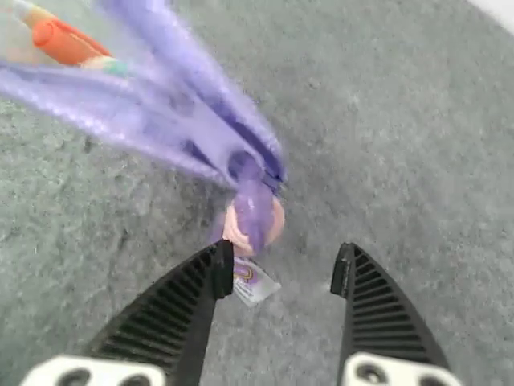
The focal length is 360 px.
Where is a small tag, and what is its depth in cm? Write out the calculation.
Position in the image: (255, 285)
Opposite edges: (238, 296), (262, 268)
Size in the image = sqrt((262 - 238)**2 + (296 - 268)**2) = 37 px
Actual size ~ 2.5 cm
Depth = focal length * actual size / size in the image = 360 * 2.5 / 37 = 24.3 cm
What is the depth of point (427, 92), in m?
0.322
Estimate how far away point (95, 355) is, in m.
0.079
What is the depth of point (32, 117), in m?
0.283
